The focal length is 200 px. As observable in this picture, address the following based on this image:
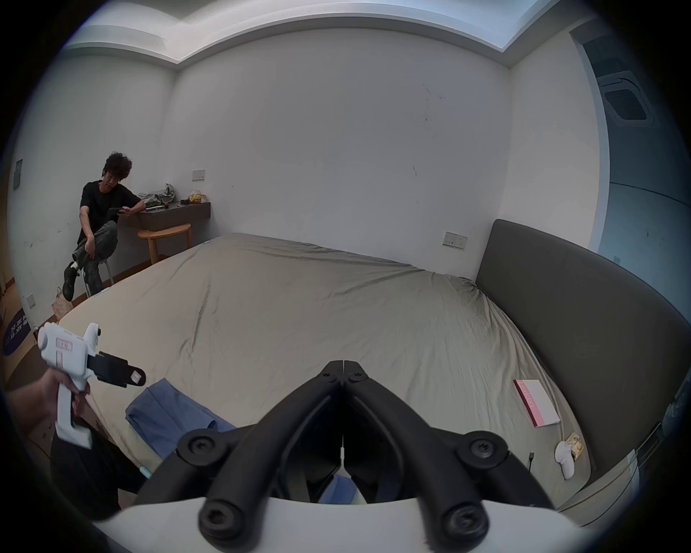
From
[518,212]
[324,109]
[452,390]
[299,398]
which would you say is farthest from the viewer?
[324,109]

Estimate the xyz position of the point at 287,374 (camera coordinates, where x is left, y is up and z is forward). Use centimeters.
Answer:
(14.8, -24.8, 47.0)

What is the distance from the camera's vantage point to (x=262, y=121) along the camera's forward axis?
1167 millimetres

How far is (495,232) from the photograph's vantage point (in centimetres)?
113.7

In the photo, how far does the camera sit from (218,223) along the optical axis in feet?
5.065

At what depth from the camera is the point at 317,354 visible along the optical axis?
0.554 m

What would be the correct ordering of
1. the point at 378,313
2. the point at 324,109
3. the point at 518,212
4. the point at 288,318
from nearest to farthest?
1. the point at 288,318
2. the point at 378,313
3. the point at 518,212
4. the point at 324,109

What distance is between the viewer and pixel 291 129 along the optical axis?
1.177 m

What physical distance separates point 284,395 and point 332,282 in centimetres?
63.0

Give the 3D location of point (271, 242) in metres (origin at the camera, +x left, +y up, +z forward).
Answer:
(0.533, 0.249, 1.403)

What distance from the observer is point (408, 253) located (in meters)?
1.395

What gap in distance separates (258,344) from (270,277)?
17.46 inches

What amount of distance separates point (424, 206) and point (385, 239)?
356 mm

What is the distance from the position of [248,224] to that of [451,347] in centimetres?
159.8

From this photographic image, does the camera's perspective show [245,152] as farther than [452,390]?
Yes

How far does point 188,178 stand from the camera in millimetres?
1415

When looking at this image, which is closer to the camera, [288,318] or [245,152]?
[288,318]

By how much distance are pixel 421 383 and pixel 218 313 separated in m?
0.688

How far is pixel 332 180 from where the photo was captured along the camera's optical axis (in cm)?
128.7

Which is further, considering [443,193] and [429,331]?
[443,193]

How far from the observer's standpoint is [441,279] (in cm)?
127.7

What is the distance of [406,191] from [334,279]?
770mm

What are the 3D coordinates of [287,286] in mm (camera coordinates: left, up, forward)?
(257, -40, 884)
